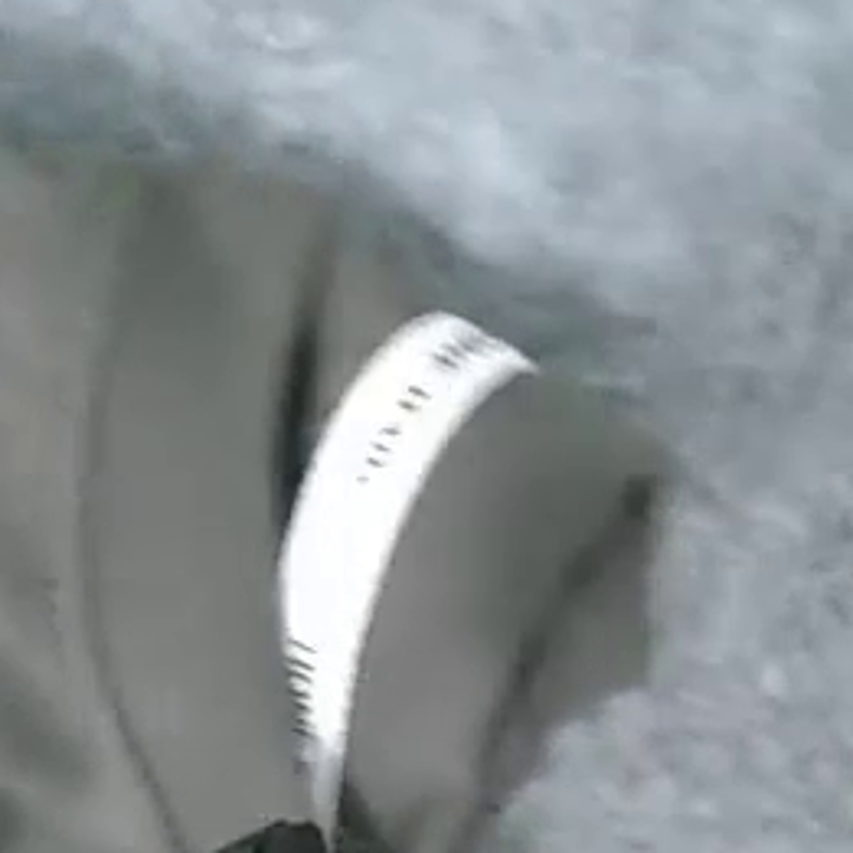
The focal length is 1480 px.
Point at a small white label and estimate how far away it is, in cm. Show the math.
Location: (436, 370)
Edges: (294, 713), (460, 322)
Span in pixels = √((460 - 294)² + (713 - 322)²) = 425 px
Physical span ≈ 4.8 cm
Depth = focal length · physical span / span in pixels = 1480 · 4.8 / 425 = 16.7 cm
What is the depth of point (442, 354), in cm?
16.0
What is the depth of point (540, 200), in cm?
16.3
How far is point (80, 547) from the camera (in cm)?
16.7
